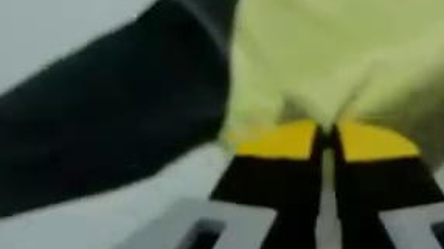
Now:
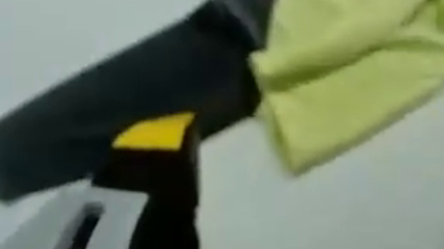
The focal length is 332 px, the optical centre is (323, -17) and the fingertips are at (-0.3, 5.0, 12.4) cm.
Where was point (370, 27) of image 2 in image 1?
[347, 29]
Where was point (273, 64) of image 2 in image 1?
[237, 72]
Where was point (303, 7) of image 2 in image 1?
[272, 4]
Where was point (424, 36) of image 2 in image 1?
[408, 42]
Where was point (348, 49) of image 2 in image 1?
[323, 55]
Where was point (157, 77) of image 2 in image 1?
[105, 86]
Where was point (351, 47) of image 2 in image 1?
[326, 53]
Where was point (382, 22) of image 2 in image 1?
[361, 24]
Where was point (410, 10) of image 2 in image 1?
[392, 10]
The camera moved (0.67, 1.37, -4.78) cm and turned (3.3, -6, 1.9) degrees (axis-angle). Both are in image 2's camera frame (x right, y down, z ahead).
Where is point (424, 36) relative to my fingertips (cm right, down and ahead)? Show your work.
In image 1: (408, 42)
Lens distortion: too large to triangulate
Estimated depth ≈ 34.9 cm
Right of the camera ≈ 11.1 cm
Down from the camera ≈ 5.8 cm
Offset = (right, down, depth) - fingertips = (11.1, 5.8, 34.9) - (-0.3, 5.0, 12.4) = (11.4, 0.8, 22.5) cm
Between the fingers? no
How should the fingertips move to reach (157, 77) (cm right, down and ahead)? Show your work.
In image 1: (105, 86)
Lens distortion: too large to triangulate
Estimated depth ≈ 27.3 cm
Right of the camera ≈ -15.5 cm
Down from the camera ≈ 8.7 cm
Offset = (right, down, depth) - fingertips = (-15.5, 8.7, 27.3) - (-0.3, 5.0, 12.4) = (-15.2, 3.7, 14.9) cm
Between the fingers? no
